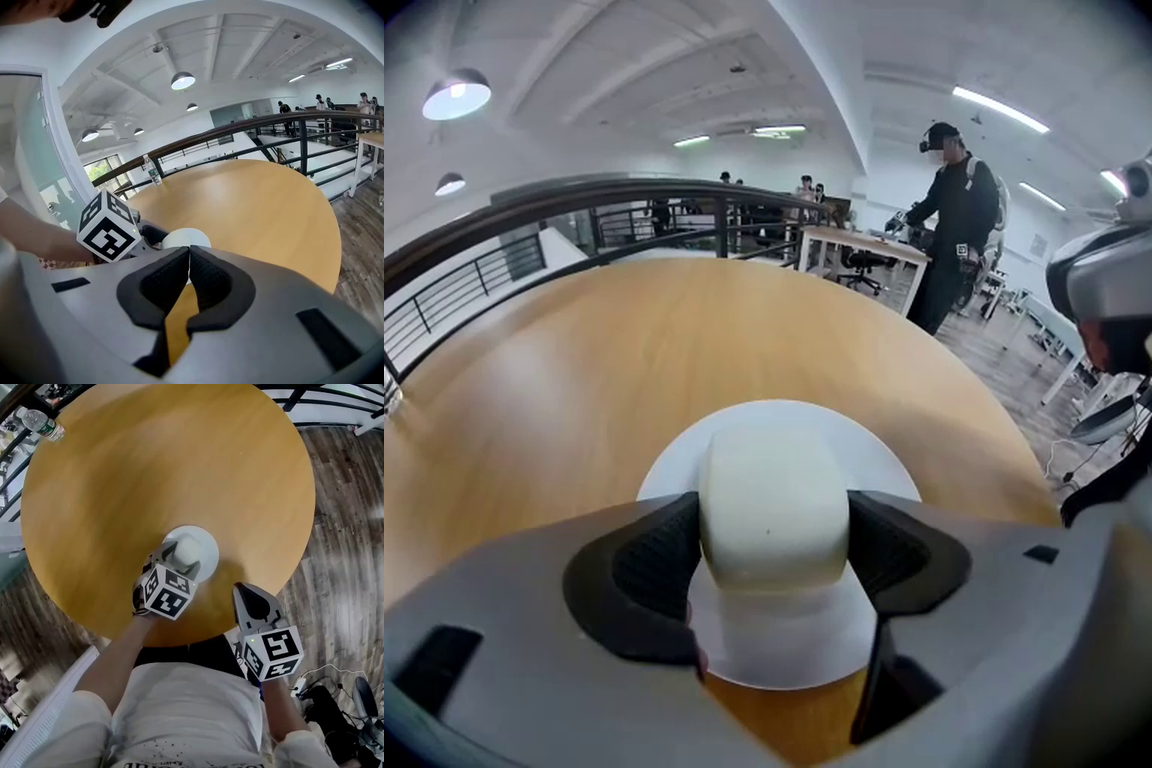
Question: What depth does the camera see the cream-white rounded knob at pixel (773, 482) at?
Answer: 77 millimetres

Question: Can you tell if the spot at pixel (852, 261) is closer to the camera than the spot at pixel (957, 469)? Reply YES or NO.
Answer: NO

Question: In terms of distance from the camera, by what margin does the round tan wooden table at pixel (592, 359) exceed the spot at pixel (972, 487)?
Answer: 74 millimetres

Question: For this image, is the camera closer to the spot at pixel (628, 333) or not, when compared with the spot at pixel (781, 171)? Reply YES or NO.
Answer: YES

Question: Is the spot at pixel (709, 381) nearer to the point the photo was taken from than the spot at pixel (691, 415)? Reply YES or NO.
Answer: NO

